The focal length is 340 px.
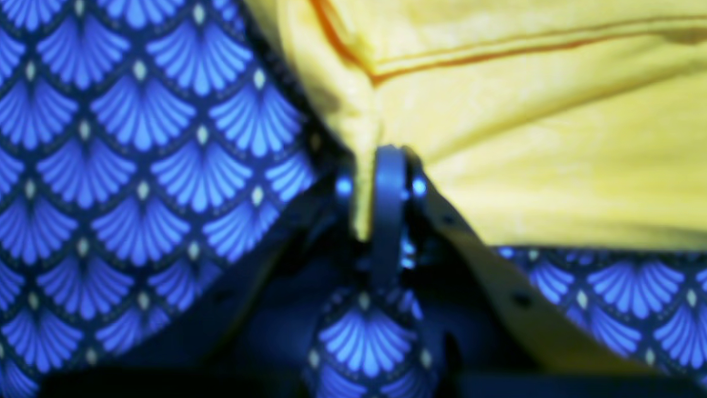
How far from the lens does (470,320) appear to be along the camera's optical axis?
0.069 metres

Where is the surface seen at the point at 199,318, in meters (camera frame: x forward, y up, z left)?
(0.060, -0.020, 0.026)

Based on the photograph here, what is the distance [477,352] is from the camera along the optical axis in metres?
0.067

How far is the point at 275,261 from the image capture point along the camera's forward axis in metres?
0.074

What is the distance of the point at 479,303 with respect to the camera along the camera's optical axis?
0.215ft

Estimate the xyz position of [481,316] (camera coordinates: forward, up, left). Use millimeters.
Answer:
(65, -22, -25)

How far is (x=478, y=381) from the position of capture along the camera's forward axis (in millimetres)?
40

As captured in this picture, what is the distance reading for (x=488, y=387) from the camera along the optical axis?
40 millimetres

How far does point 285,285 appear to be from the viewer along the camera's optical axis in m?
0.075

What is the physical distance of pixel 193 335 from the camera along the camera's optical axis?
57 mm

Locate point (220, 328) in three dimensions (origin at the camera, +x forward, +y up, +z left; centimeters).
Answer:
(5.8, -2.1, 2.2)

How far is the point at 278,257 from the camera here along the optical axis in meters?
0.075
